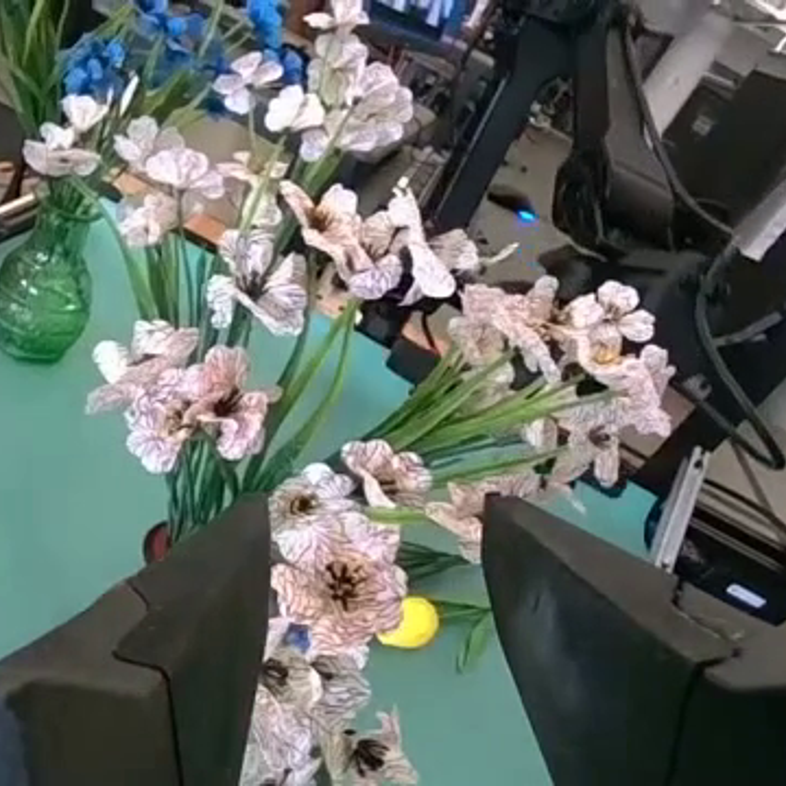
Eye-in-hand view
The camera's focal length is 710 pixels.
Q: What's the actual width across the green vase? A rough figure will do. Answer in a sentence.
A: For the green vase, the width is 67 millimeters.
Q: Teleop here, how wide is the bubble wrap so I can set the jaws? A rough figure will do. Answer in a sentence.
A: I can't see the bubble wrap here.
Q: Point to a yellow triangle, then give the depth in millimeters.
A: No yellow triangle in view, so I can't say.
